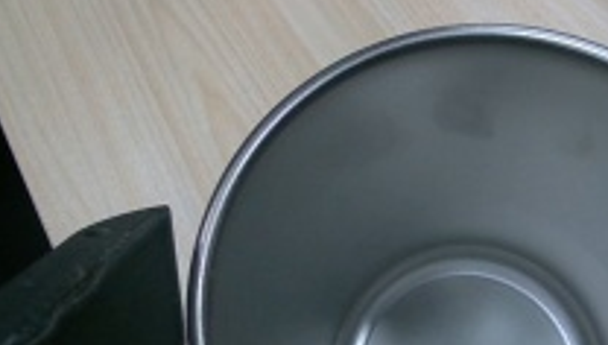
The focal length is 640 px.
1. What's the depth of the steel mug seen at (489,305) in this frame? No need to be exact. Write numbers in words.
Eleven centimetres
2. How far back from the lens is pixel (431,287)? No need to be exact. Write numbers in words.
Twelve centimetres
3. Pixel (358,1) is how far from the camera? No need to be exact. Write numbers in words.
Twenty-five centimetres
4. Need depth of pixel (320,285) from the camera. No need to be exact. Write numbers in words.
Eleven centimetres
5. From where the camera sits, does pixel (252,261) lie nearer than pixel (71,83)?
Yes
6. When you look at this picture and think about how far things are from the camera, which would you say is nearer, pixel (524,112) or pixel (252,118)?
Pixel (524,112)
